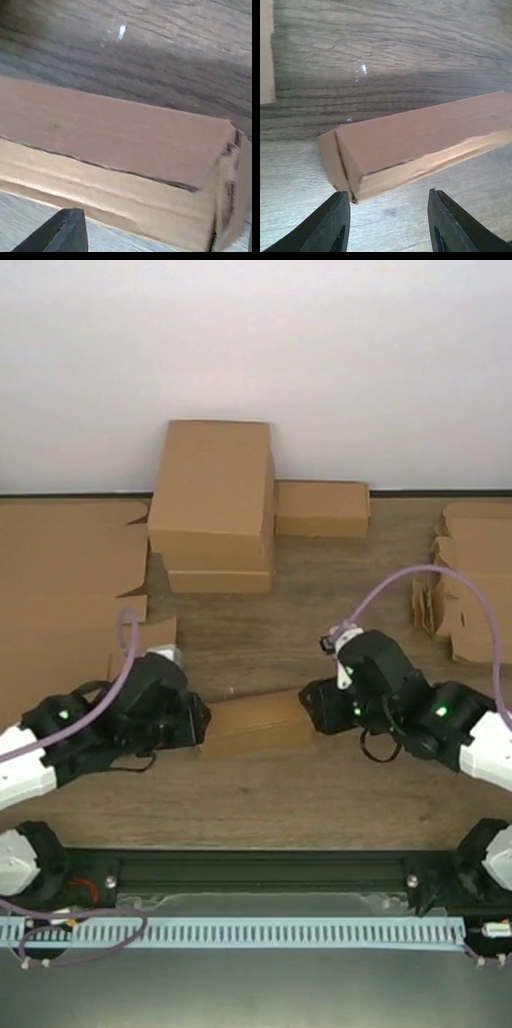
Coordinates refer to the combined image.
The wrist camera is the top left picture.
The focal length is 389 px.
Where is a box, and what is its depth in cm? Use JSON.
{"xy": [65, 153], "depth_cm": 12.5}
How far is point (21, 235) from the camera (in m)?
0.269
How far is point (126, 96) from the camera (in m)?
0.272
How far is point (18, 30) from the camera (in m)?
0.316
